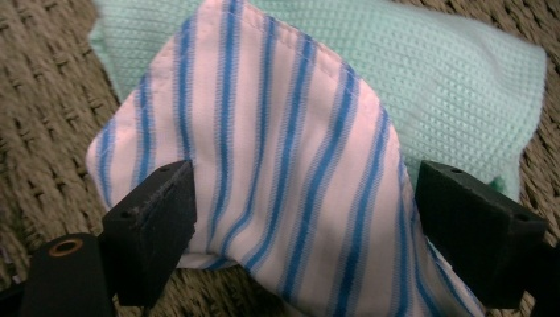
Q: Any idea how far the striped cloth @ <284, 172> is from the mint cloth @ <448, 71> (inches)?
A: roughly 2.7in
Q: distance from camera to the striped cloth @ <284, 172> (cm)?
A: The depth is 8.3cm.
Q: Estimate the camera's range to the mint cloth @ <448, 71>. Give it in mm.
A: I'd estimate 100mm.
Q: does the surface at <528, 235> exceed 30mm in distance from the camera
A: yes
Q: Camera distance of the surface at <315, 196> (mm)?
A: It's roughly 80mm from the lens.
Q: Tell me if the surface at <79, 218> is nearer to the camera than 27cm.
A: yes
